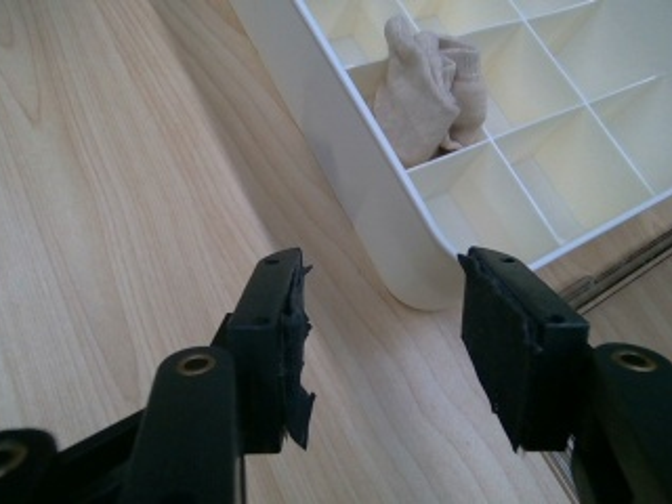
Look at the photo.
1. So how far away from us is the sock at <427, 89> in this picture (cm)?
Somewhere near 18.7 centimetres.
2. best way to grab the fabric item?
Pinch a fold from above, lift straight up
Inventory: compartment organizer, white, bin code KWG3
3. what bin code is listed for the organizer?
KWG3
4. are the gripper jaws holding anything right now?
No, the jaws are open with nothing between them.
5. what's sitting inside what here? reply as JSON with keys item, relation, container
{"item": "beige folded sock", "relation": "in", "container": "white divided tray"}
